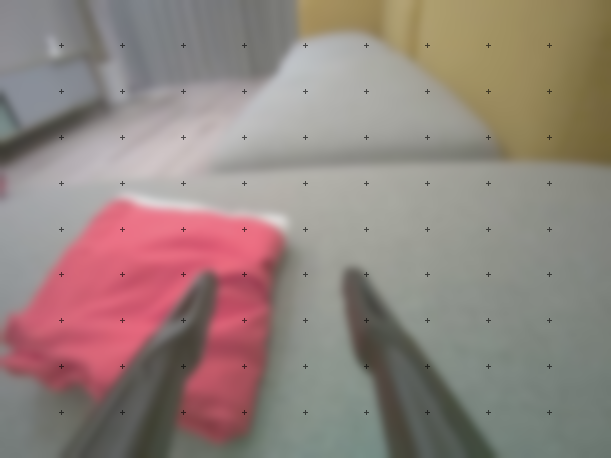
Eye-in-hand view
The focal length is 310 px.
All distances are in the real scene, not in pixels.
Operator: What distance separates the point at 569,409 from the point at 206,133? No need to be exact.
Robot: roughly 199 cm
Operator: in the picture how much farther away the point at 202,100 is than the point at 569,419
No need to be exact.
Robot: roughly 256 cm
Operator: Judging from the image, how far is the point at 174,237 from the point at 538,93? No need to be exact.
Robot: roughly 61 cm
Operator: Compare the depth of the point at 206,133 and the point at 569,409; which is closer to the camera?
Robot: the point at 569,409
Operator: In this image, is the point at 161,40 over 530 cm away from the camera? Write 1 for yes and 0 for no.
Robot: 0
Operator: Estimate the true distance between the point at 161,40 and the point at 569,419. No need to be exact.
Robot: roughly 419 cm
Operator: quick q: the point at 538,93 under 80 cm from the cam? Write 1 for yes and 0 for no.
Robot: 1
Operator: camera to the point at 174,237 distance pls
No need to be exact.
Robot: roughly 21 cm
